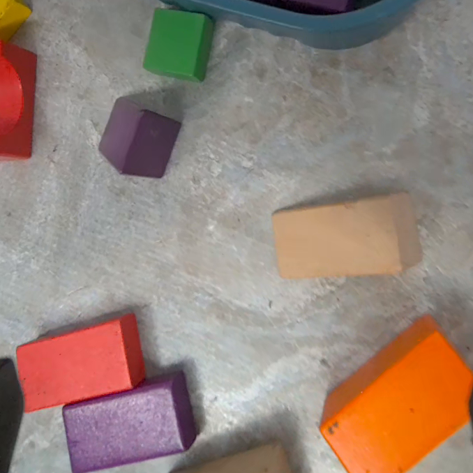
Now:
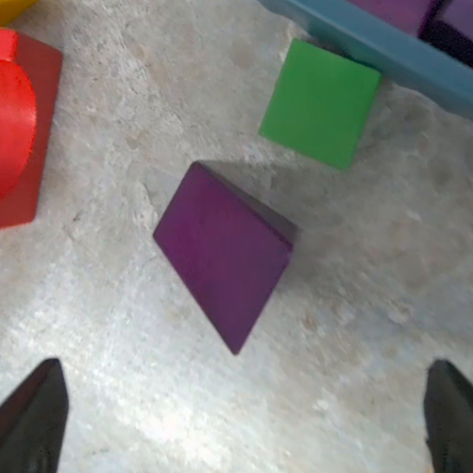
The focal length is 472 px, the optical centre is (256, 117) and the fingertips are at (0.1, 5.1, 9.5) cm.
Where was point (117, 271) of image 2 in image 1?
[81, 176]
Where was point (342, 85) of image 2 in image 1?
[182, 28]
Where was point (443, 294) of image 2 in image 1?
[272, 143]
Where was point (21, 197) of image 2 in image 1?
[19, 138]
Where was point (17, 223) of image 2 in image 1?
[20, 157]
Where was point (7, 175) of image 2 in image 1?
[8, 125]
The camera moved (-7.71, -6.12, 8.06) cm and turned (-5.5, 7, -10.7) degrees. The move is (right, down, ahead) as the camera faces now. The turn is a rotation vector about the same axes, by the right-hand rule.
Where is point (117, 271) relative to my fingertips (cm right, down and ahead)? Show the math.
In image 1: (81, 176)
Lens distortion: small
With the camera's turn undone = (81, 176) rotated by (5.5, -7, 10.7) degrees = (9, 92)
Parallax in y = 92 − 271 = -179 px
Pixels from centre = 92 − 117 = -25 px
Depth = (focal length × move down − pixels from centre × move ahead) / parallax = (472 × (-6.12) − (-25) × 8.06) / (-179) = (-2888.64 − (-201.5)) / (-179) = -2687.14 / (-179) = 15.0 cm
Right of the camera ≈ -4.4 cm
Down from the camera ≈ 4.6 cm
Offset = (right, down, depth) − fingertips = (-4.4, 4.6, 15.0) − (0.1, 5.1, 9.5) = (-4.5, -0.5, 5.5) cm
Between the fingers? no
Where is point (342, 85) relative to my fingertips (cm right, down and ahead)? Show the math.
In image 1: (182, 28)
Lens distortion: small
With the camera's turn undone = (182, 28) rotated by (5.5, -7, 10.7) degrees = (142, -41)
Parallax in x = 142 − 342 = -200 px
Pixels from centre = 142 − 256 = -114 px
Depth = (focal length × move right − pixels from centre × move ahead) / parallax = (472 × (-7.71) − (-114) × 8.06) / (-200) = (-3639.12 − (-918.84)) / (-200) = -2720.28 / (-200) = 13.6 cm
Right of the camera = (x − centre x) × depth / focal length = (342 − 256) × 13.6 / 472 = 2.5 cm
Down from the camera = (y − centre y) × depth / focal length = (85 − 117) × 13.6 / 472 = -0.9 cm
Offset = (right, down, depth) − fingertips = (2.5, -0.9, 13.6) − (0.1, 5.1, 9.5) = (2.4, -6.0, 4.1) cm
Between the fingers? no
